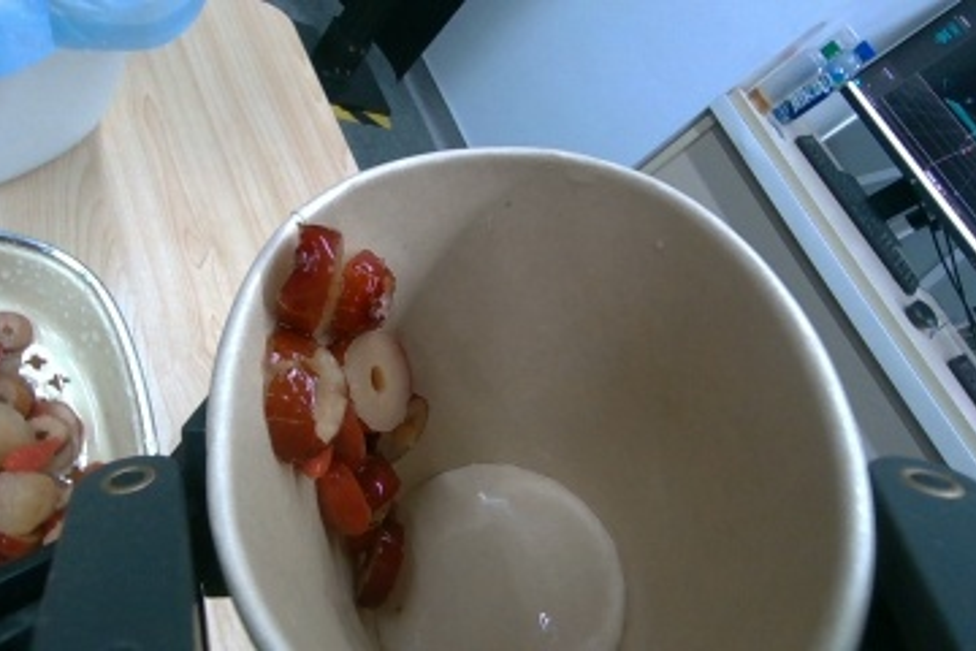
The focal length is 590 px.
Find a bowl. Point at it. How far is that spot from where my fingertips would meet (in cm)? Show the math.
Where the fingertips would meet: pixel (484, 359), depth ~ 11.2 cm
Bowl: pixel (635, 497), depth ~ 12.0 cm
Forward = object depth - fingertip depth = 12.0 - 11.2 = 0.8 cm
Right of the fingertips ~ 3.2 cm
Down from the fingertips ~ 2.9 cm
Straight-line distance = sqrt(forward**2 + right**2 + down**2) = sqrt(0.8**2 + 3.2**2 + 2.9**2) = 4.4 cm
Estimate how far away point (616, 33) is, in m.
1.403
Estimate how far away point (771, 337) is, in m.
0.076
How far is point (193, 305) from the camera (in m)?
0.390
